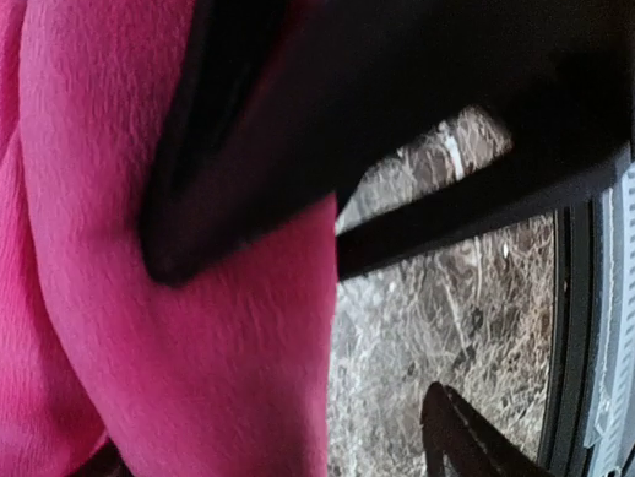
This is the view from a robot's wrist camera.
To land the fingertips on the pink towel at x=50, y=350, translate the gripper 5.9 cm left, 2.0 cm up and 0.3 cm back.
